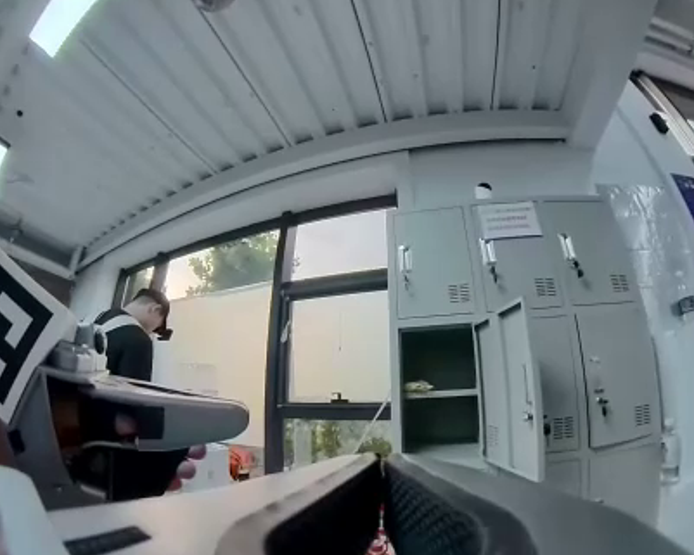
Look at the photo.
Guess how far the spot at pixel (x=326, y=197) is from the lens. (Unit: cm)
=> Maybe 205.6 cm.
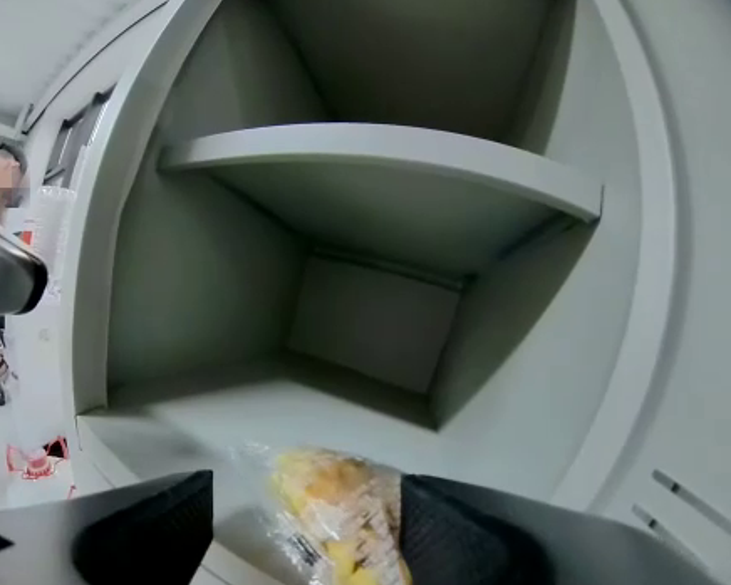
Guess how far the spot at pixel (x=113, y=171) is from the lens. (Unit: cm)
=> Maybe 10.4 cm.
